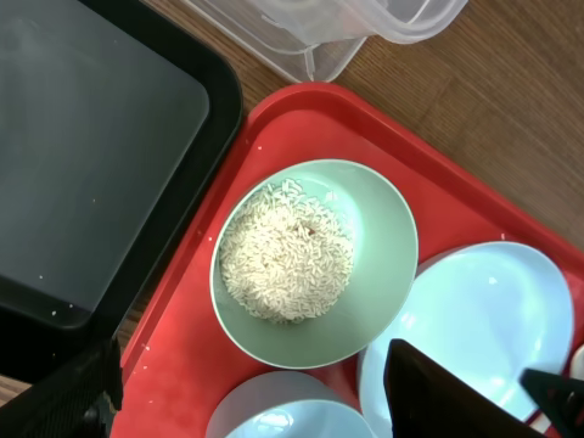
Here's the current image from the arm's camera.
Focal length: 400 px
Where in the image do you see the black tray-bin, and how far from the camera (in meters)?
(26, 145), 0.20m

